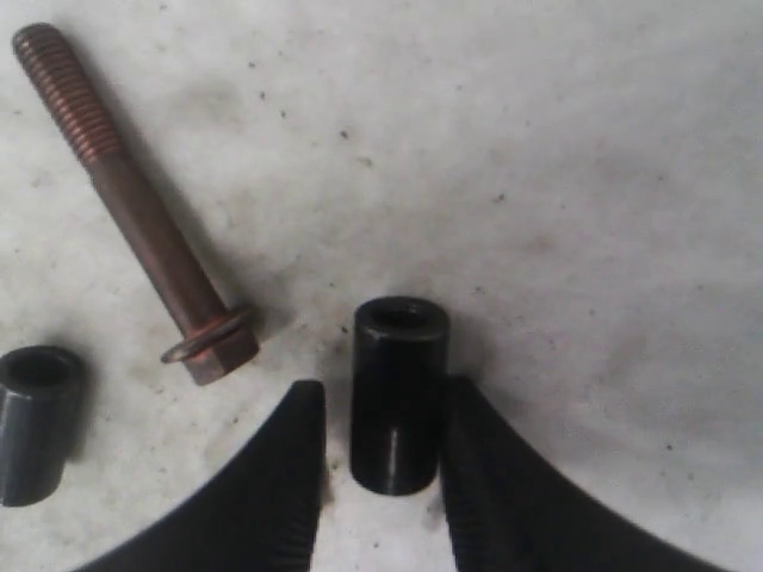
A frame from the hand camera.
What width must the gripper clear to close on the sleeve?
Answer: 16 mm
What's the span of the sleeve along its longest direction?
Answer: 36 mm
